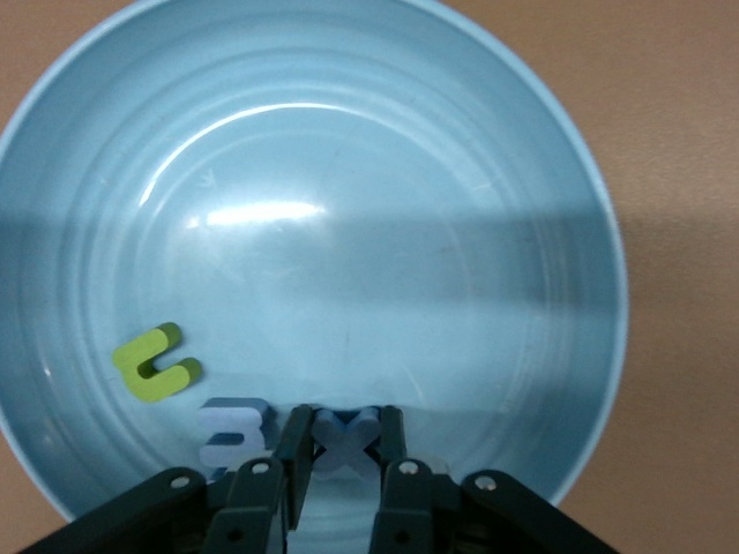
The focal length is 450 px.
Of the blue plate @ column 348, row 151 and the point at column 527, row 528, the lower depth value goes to the point at column 527, row 528.
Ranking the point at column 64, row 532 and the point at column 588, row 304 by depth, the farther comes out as the point at column 588, row 304.
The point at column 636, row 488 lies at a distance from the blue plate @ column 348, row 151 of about 16cm.
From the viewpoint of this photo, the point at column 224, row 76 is 14cm away.
